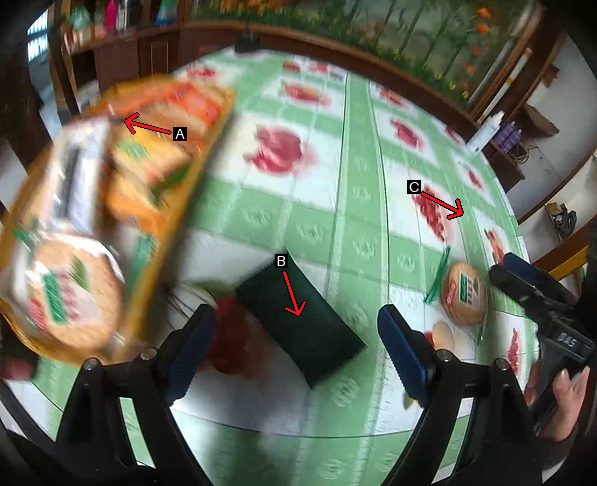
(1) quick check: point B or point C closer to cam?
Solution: point B
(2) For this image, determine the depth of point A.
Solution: 13.3 cm
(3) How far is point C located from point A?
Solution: 44.2 cm
